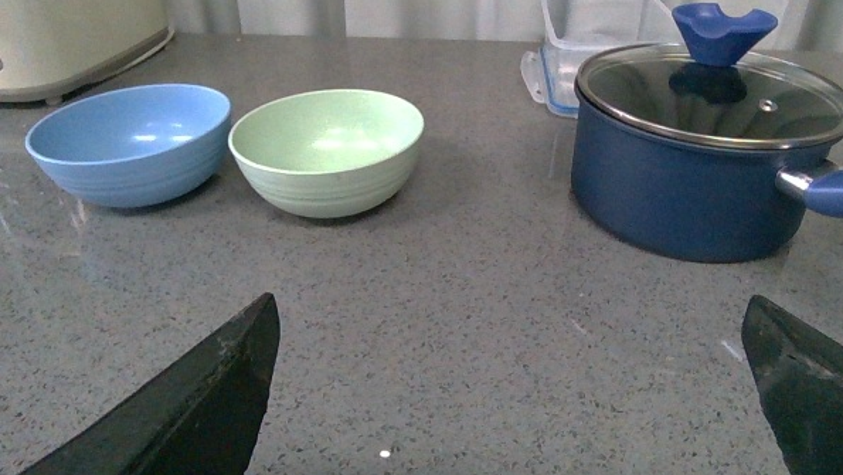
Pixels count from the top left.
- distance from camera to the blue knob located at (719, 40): 33 cm
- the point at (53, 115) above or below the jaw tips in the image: above
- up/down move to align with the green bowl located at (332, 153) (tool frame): down 14 cm
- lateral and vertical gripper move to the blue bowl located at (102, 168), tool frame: left 23 cm, down 10 cm
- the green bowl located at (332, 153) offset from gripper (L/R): left 11 cm
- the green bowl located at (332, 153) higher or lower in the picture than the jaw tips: higher
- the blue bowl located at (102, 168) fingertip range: 34 cm
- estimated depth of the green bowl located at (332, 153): 45 cm
